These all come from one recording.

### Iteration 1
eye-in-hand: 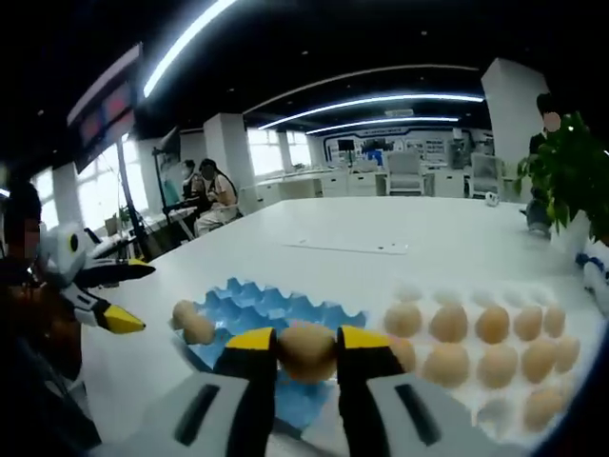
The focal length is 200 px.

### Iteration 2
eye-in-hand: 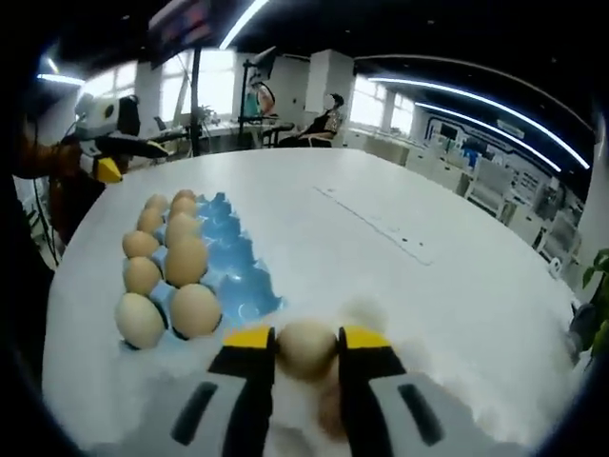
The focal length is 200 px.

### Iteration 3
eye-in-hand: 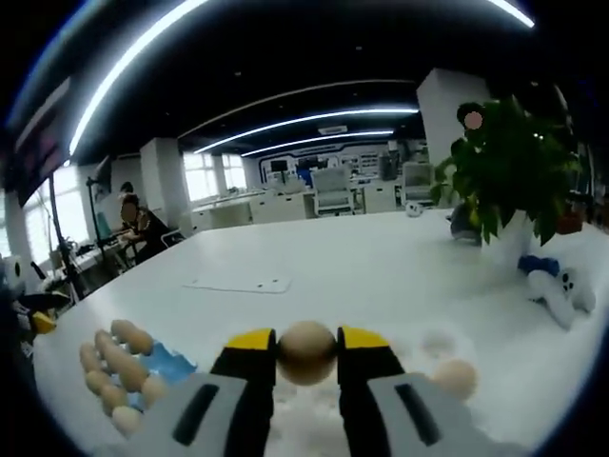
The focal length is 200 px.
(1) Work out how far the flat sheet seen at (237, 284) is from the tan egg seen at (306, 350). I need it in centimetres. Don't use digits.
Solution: Thirty-six centimetres
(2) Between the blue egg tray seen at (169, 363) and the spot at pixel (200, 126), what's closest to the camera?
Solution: The blue egg tray seen at (169, 363)
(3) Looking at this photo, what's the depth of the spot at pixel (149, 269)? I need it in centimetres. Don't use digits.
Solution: Fifty-seven centimetres
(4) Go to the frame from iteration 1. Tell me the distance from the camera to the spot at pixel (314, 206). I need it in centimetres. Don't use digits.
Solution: Ninety-three centimetres
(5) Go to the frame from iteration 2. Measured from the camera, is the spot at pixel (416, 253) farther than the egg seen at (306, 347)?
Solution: Yes
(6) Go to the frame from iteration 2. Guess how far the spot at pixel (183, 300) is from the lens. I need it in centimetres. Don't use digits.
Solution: Eleven centimetres
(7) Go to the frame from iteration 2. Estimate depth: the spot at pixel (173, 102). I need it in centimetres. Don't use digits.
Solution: Two hundred sixty-seven centimetres
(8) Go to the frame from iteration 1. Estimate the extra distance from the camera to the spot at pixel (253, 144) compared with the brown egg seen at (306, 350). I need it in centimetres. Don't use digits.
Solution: Five hundred three centimetres
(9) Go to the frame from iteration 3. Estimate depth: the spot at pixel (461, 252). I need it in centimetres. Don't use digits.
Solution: Thirty-seven centimetres
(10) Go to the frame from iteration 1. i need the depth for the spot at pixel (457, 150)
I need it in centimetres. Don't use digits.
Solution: Two hundred twenty centimetres
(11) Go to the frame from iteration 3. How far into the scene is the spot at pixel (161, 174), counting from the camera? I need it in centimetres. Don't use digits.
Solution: Three hundred fifteen centimetres
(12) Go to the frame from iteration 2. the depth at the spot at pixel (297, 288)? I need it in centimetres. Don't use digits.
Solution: Nineteen centimetres
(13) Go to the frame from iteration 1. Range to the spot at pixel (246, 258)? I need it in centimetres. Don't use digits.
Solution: Forty-seven centimetres
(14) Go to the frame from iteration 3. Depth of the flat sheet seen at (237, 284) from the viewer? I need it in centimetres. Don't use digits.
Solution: Forty-one centimetres
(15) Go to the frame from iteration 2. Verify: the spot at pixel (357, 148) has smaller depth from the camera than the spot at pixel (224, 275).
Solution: No
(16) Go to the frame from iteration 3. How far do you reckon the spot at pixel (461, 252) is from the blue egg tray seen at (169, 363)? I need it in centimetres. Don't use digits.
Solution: Fifty-nine centimetres
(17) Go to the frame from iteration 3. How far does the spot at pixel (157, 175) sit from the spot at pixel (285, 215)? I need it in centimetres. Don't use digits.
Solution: Two hundred ninety-five centimetres
